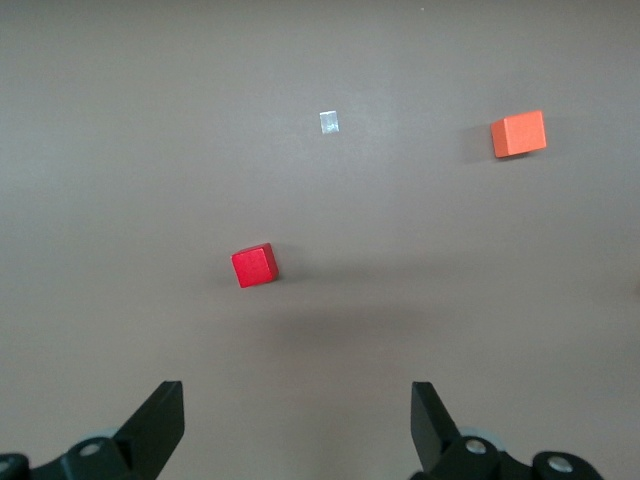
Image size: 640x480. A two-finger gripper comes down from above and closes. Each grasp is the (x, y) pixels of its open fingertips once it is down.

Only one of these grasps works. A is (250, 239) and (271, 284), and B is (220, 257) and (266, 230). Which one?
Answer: A

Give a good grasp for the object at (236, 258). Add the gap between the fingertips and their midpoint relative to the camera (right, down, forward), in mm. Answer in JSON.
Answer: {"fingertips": [[232, 274], [283, 256]], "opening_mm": 82, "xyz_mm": [-97, 32, 575]}

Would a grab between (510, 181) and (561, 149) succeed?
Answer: No

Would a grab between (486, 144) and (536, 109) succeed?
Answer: Yes

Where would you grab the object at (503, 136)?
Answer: [[514, 165], [515, 104]]

